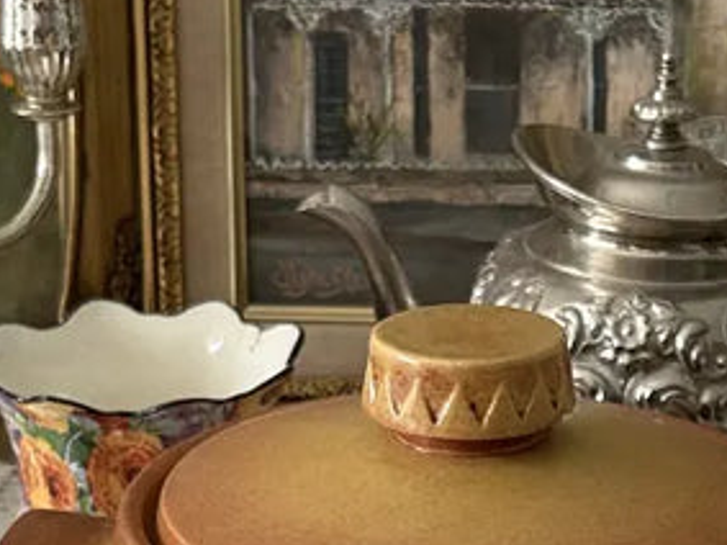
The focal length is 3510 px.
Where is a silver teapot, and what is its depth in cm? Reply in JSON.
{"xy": [676, 276], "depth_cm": 128.8}
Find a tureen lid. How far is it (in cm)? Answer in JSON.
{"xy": [471, 502], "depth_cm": 108.5}
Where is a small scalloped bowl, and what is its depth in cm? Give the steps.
Position in the image: (124, 392)
Edges: (8, 430), (299, 332)
Apparent size = √((299 - 8)² + (430 - 332)²) = 307 px
Real size ≈ 12.2 cm
Distance = focal length × real size / apparent size = 3510 × 12.2 / 307 = 139.5 cm
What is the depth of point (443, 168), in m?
1.417
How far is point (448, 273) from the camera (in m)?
1.433
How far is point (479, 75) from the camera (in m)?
1.399
